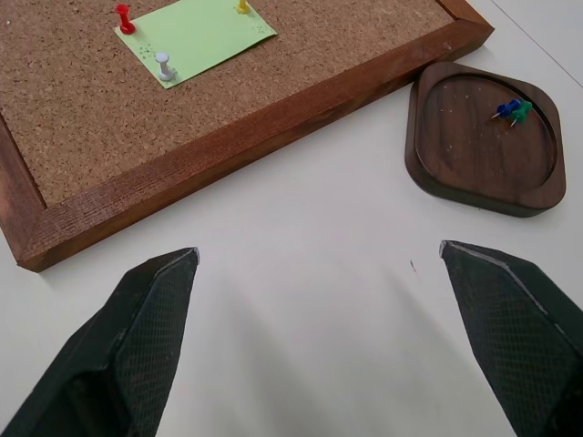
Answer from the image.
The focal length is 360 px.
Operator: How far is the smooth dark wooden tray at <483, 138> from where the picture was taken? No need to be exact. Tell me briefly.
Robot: I'd say 20 centimeters.
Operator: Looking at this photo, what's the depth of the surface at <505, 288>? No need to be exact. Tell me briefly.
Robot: Roughly 7 centimeters from the viewpoint.
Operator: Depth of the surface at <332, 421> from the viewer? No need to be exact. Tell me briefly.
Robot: It's about 15 centimeters away.
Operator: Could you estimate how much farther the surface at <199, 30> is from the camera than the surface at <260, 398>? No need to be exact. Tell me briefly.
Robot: By about 5 centimeters.
